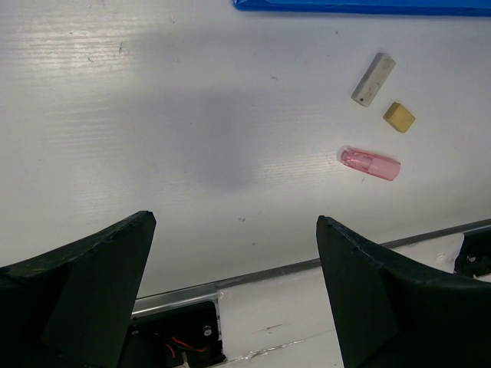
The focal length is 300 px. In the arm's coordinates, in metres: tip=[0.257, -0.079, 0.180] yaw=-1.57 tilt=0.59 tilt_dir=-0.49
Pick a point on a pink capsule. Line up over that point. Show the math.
Pink capsule: at (370, 163)
Spot straight below the gripper: (189, 143)
Error right in the image ≈ 0.214 m
Error up in the image ≈ -0.036 m
Image right, in the arm's axes = (cos(yaw), sin(yaw)) = (cos(-1.57), sin(-1.57)) = (0.001, -1.000)
Image up, in the arm's axes = (-sin(yaw), cos(yaw)) = (1.000, 0.001)
Move = error right × image right + error up × image up = 0.214 × (0.001, -1.000) + (-0.036) × (1.000, 0.001) = (-0.036, -0.214) m
Goal = tip + move = (0.257, -0.079) + (-0.036, -0.214) = (0.221, -0.293) m
Length of the move = √((-0.036)² + (-0.214)²) = 0.217 m
Lined up before the move (within 0.02 m)? 0.217 ≥ 0.02, so no
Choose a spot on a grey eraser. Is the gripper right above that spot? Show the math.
Grey eraser: at (373, 78)
Spot straight below the gripper: (189, 143)
Error right in the image ≈ 0.196 m
Error up in the image ≈ 0.062 m
Image right, in the arm's axes = (cos(yaw), sin(yaw)) = (cos(-1.57), sin(-1.57)) = (0.001, -1.000)
Image up, in the arm's axes = (-sin(yaw), cos(yaw)) = (1.000, 0.001)
Move = error right × image right + error up × image up = 0.196 × (0.001, -1.000) + 0.062 × (1.000, 0.001) = (0.062, -0.196) m
Goal = tip + move = (0.257, -0.079) + (0.062, -0.196) = (0.319, -0.275) m
Length of the move = √(0.062² + (-0.196)²) = 0.206 m
Lined up (within 0.02 m)? 0.206 ≥ 0.02, so no
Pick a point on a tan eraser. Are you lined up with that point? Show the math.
Tan eraser: at (399, 116)
Spot straight below the gripper: (189, 143)
Error right in the image ≈ 0.241 m
Error up in the image ≈ 0.020 m
Image right, in the arm's axes = (cos(yaw), sin(yaw)) = (cos(-1.57), sin(-1.57)) = (0.001, -1.000)
Image up, in the arm's axes = (-sin(yaw), cos(yaw)) = (1.000, 0.001)
Move = error right × image right + error up × image up = 0.241 × (0.001, -1.000) + 0.020 × (1.000, 0.001) = (0.020, -0.241) m
Goal = tip + move = (0.257, -0.079) + (0.020, -0.241) = (0.277, -0.320) m
Length of the move = √(0.020² + (-0.241)²) = 0.242 m
Lined up (within 0.02 m)? 0.242 ≥ 0.02, so no
